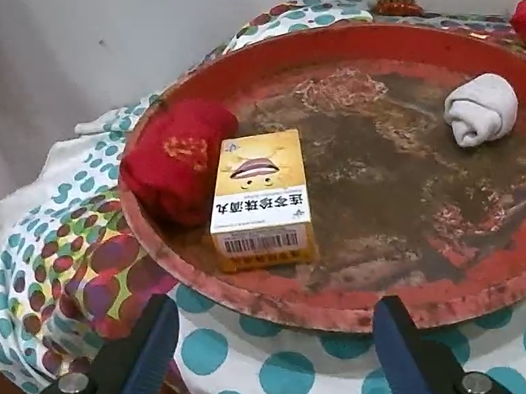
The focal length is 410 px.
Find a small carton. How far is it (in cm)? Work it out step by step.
Position in the image: (260, 216)
Edge pixels: (212, 208), (307, 194)
Size in the image = √((307 - 212)² + (208 - 194)²) = 96 px
True size ≈ 5.0 cm
Distance = focal length · true size / size in the image = 410 · 5.0 / 96 = 21.4 cm
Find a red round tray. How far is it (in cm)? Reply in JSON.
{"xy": [461, 232], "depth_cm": 21.2}
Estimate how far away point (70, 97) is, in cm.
79.2
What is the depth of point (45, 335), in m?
0.338
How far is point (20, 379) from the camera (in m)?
0.410
